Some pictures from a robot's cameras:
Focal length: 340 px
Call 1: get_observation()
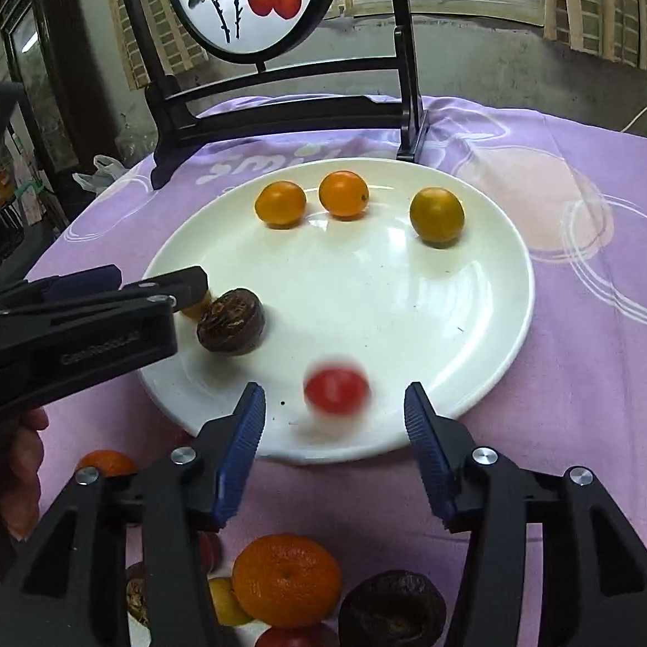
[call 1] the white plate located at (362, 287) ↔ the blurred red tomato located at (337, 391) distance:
8.6 cm
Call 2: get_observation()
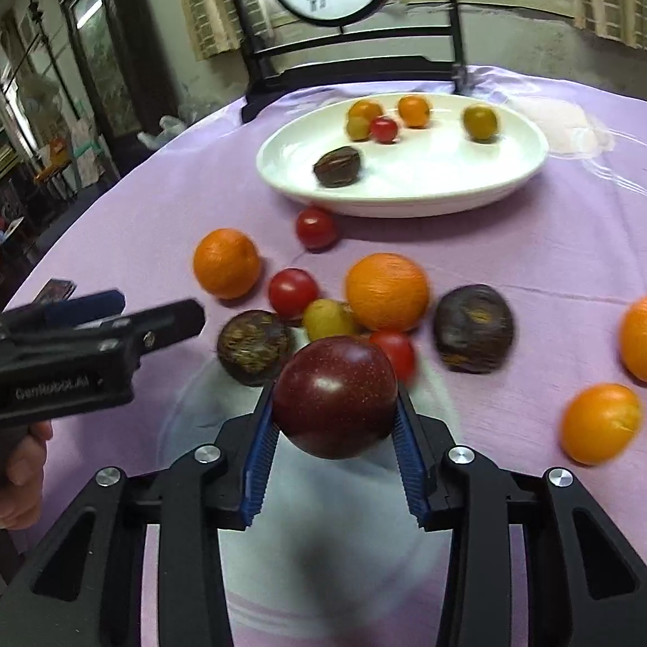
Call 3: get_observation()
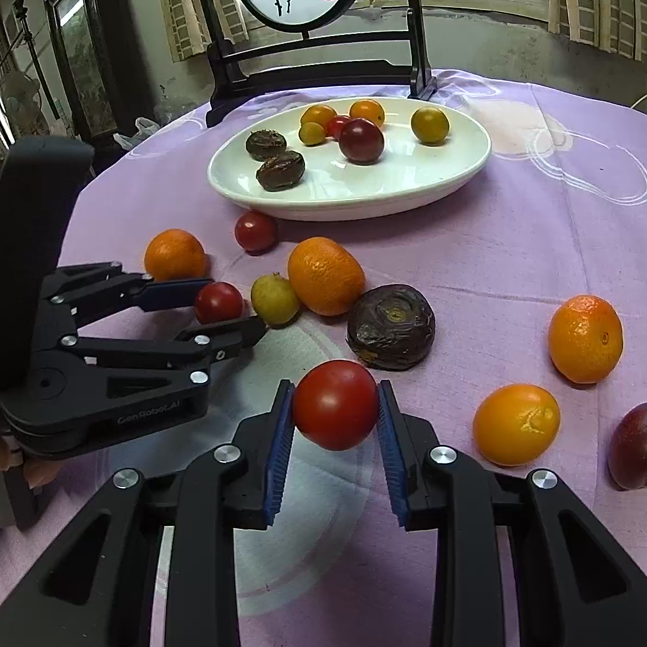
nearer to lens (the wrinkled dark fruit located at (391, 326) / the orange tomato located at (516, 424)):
the orange tomato
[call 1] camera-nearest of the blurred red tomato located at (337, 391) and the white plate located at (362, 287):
the blurred red tomato
